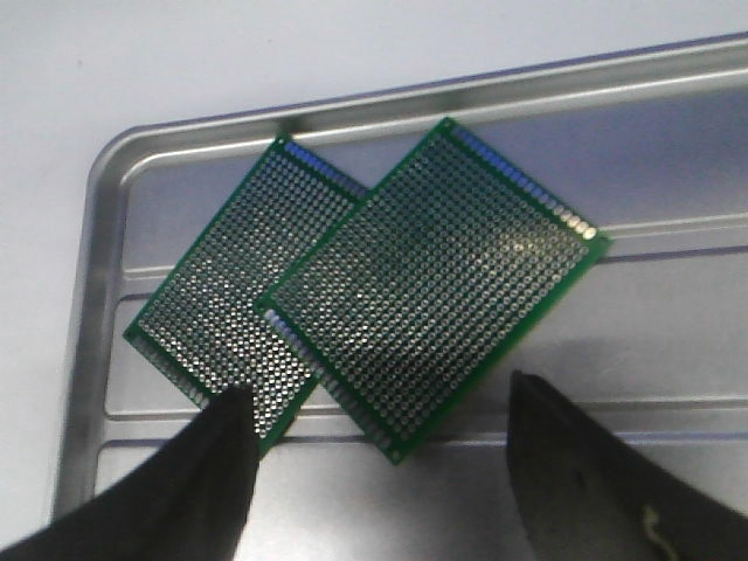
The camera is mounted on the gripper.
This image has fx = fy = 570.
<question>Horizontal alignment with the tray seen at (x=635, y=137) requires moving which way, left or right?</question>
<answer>Right</answer>
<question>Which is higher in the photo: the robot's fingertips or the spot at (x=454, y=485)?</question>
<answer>The robot's fingertips</answer>
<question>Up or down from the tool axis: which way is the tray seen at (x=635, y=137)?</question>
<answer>Up</answer>
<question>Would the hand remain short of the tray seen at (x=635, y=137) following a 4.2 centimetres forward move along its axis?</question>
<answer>Yes</answer>
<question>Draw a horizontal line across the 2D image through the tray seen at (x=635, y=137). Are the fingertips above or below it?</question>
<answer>Below</answer>
